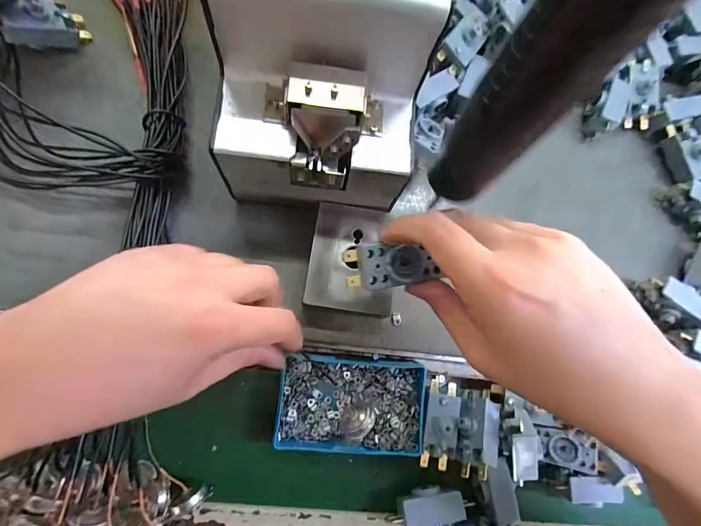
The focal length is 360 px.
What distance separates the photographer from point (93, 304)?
159mm

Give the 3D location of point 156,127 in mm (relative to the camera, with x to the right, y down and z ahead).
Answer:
(-148, -104, 273)

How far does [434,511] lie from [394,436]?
0.196 feet

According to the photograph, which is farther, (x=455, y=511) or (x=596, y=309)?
(x=455, y=511)

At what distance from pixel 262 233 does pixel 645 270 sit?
34.6 cm

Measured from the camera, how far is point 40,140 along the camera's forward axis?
273 mm

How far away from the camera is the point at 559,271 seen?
0.156m

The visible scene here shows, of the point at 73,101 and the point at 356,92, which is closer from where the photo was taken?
the point at 356,92

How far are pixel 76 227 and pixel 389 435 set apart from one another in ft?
0.981

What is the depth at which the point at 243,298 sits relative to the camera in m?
0.190

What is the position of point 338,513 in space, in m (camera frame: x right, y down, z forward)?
(-0.010, 0.198, 0.283)

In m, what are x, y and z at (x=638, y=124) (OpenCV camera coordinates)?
(0.281, -0.135, 0.348)

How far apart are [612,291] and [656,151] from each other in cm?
29.6

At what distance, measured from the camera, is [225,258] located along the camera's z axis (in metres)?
0.212

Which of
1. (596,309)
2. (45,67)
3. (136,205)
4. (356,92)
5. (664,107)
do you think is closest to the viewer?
(596,309)

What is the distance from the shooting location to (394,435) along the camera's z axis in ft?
0.934

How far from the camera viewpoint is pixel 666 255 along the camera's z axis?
1.086 feet

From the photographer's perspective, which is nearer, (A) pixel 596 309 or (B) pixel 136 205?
(A) pixel 596 309

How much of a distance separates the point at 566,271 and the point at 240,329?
153 millimetres

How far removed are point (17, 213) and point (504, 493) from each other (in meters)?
0.437

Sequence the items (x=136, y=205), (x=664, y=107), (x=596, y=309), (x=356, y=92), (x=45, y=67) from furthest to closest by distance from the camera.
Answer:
(x=664, y=107) > (x=45, y=67) > (x=136, y=205) > (x=356, y=92) > (x=596, y=309)

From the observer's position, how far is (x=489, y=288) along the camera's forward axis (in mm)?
155

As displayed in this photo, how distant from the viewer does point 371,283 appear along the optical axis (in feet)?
0.684
